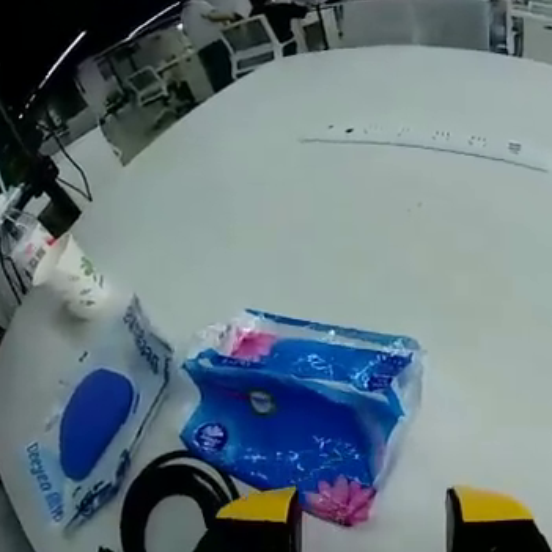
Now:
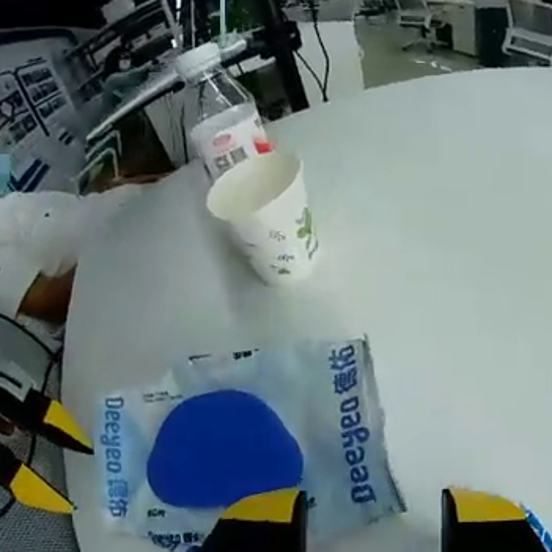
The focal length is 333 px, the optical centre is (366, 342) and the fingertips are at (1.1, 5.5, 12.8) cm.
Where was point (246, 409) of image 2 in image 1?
[96, 379]
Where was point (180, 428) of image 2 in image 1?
[69, 420]
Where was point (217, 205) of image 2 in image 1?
[38, 280]
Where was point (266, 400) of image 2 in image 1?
[105, 366]
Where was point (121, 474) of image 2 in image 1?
[52, 489]
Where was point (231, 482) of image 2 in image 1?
[104, 424]
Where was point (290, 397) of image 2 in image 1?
[115, 355]
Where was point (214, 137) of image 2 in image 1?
[24, 249]
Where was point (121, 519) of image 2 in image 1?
[62, 520]
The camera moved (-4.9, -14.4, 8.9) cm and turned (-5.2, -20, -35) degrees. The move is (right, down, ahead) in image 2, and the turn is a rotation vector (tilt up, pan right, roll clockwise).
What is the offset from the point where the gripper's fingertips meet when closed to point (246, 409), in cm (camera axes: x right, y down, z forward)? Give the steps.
In image 1: (96, 379)
Lens distortion: too large to triangulate
Depth ≈ 18.8 cm
Right of the camera ≈ -7.2 cm
Down from the camera ≈ 4.1 cm
Offset = (right, down, depth) - fingertips = (-7.2, 4.1, 18.8) - (1.1, 5.5, 12.8) = (-8.3, -1.4, 6.0) cm
Between the fingers? no
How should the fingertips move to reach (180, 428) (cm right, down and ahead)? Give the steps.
In image 1: (69, 420)
Lens distortion: too large to triangulate
Depth ≈ 18.7 cm
Right of the camera ≈ -12.1 cm
Down from the camera ≈ 5.6 cm
Offset = (right, down, depth) - fingertips = (-12.1, 5.6, 18.7) - (1.1, 5.5, 12.8) = (-13.2, 0.1, 5.9) cm
Between the fingers? no
